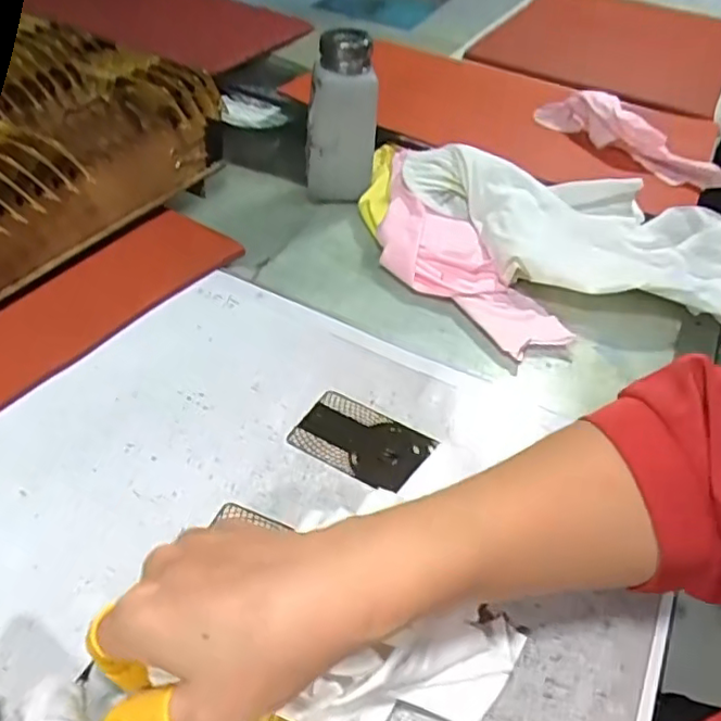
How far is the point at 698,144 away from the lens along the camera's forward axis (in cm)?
74.4

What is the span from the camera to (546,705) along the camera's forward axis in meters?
0.28

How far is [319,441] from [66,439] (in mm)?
136

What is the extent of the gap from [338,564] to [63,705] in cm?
12.0

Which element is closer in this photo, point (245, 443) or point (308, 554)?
point (308, 554)

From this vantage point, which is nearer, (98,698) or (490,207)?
(98,698)

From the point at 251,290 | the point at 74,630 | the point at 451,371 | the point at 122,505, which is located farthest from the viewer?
the point at 251,290

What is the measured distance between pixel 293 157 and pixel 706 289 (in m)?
0.39

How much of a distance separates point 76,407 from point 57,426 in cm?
1.6

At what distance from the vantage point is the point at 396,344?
0.44 metres

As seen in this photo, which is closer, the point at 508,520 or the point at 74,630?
the point at 508,520

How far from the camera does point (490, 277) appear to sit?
491 millimetres

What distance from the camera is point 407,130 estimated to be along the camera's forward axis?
0.98 metres

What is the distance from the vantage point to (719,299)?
1.581 feet

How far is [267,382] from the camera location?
0.41 m

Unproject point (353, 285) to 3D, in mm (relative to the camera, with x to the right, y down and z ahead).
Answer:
(-5, -56, 494)

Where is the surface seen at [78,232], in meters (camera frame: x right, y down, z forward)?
(-0.193, -0.088, 0.453)

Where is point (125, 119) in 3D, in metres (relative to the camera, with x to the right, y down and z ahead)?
(-0.178, -0.182, 0.500)

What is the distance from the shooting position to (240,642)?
0.22 m

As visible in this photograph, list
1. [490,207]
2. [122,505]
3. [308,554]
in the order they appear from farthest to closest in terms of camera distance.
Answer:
[490,207] > [122,505] > [308,554]

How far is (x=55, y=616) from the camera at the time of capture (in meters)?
0.29

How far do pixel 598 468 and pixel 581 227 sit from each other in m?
0.30

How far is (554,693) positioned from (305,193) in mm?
437
